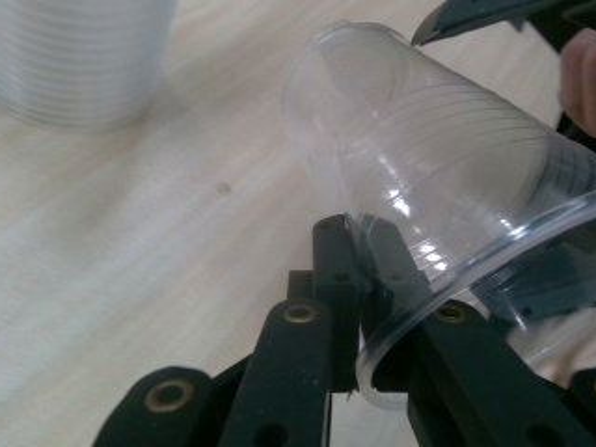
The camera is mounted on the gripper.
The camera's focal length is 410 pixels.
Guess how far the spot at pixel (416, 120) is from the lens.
0.095 m
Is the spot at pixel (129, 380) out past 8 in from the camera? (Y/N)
N
